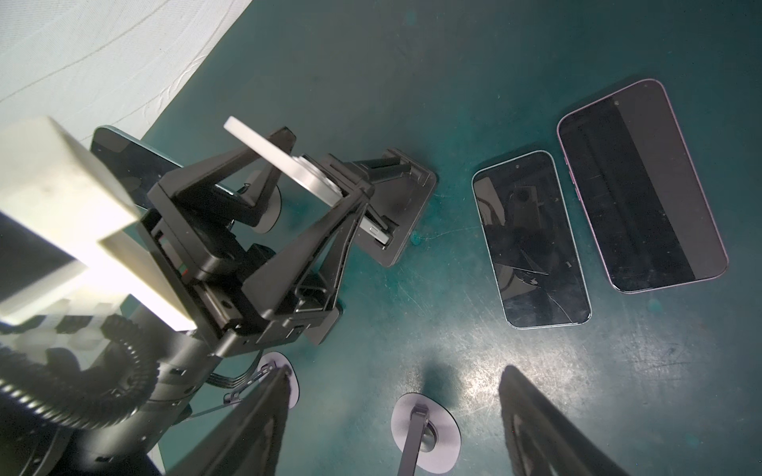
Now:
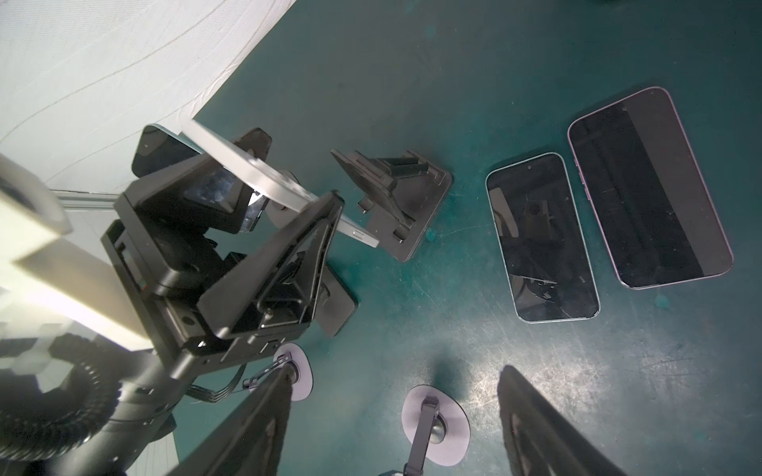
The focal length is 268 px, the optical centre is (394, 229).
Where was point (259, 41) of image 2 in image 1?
[227, 30]
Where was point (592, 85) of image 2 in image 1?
[582, 77]
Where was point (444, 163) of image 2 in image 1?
[428, 162]
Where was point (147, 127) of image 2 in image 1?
[98, 130]
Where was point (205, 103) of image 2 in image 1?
[173, 98]
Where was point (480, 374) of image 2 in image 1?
[470, 381]
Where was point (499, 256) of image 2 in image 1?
[487, 260]
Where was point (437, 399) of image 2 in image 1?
[427, 407]
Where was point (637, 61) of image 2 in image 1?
[629, 50]
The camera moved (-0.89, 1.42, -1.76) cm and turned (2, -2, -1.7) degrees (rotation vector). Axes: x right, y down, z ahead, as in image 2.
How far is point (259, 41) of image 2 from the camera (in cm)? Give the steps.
Same point in image 1: (227, 30)
Lens distortion: small, but non-square pixels can throw off triangulation
Depth by eye ≈ 44.8 cm
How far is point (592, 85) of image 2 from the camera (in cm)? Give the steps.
Same point in image 1: (582, 77)
Lens distortion: small, but non-square pixels can throw off triangulation
Depth by eye ≈ 24.0 cm
